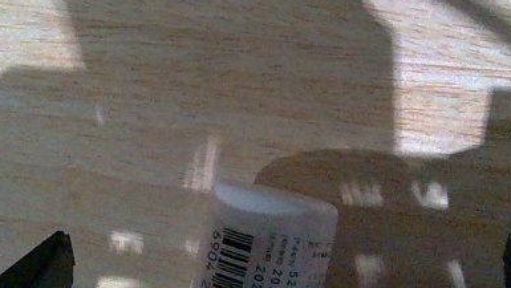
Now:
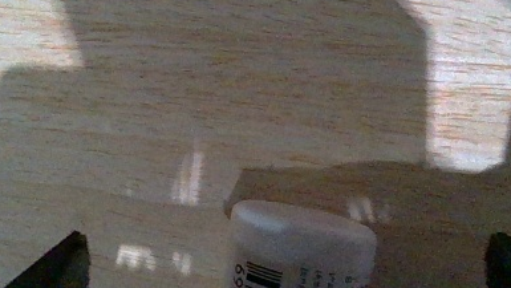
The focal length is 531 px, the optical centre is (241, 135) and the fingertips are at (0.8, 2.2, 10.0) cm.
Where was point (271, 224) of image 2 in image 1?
[245, 198]
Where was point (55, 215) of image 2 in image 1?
[49, 194]
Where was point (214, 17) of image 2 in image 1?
[200, 18]
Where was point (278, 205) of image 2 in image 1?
[252, 184]
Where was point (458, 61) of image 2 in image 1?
[414, 62]
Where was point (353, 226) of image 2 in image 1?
[317, 201]
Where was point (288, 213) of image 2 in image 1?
[261, 189]
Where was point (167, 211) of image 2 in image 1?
[154, 191]
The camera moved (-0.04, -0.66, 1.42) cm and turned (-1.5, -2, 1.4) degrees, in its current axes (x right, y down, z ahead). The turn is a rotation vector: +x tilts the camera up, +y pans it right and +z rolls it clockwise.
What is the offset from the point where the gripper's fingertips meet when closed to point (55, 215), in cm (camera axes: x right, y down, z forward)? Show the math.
Match in image 1: (49, 194)
Lens distortion: small
Corrected for the turn = (49, 194) rotated by (1.5, 2, -1.4) degrees = (71, 184)
Shift in y = 184 - 215 = -31 px
Pixels from centre = 184 - 135 = 49 px
Depth = (focal length × move down - pixels from centre × move ahead) / shift = (531 × (-0.66) - 49 × 1.42) / (-31) = (-350.46 - 69.58) / (-31) = -420.04 / (-31) = 13.5 cm
Right of the camera = (x - centre x) × depth / focal length = (55 - 241) × 13.5 / 531 = -4.7 cm
Down from the camera = (y - centre y) × depth / focal length = (215 - 135) × 13.5 / 531 = 2.0 cm
From the fingertips = (right, down, depth) - fingertips = (-4.7, 2.0, 13.5) - (0.8, 2.2, 10.0) = (-5.5, -0.2, 3.5) cm
Would the fingertips close on that exact spot? no
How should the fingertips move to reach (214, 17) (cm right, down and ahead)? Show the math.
Match in image 1: (200, 18)
Lens distortion: small
Corrected for the turn = (200, 18) rotated by (1.5, 2, -1.4) degrees = (215, 4)
Shift in y = 4 - 17 = -13 px
Pixels from centre = 4 - 135 = -131 px
Depth = (focal length × move down - pixels from centre × move ahead) / shift = (531 × (-0.66) - (-131) × 1.42) / (-13) = (-350.46 - (-186.02)) / (-13) = -164.44 / (-13) = 12.6 cm
Right of the camera = (x - centre x) × depth / focal length = (214 - 241) × 12.6 / 531 = -0.6 cm
Down from the camera = (y - centre y) × depth / focal length = (17 - 135) × 12.6 / 531 = -2.8 cm
From the fingertips = (right, down, depth) - fingertips = (-0.6, -2.8, 12.6) - (0.8, 2.2, 10.0) = (-1.4, -5.0, 2.6) cm
Would the fingertips close on that exact spot? no
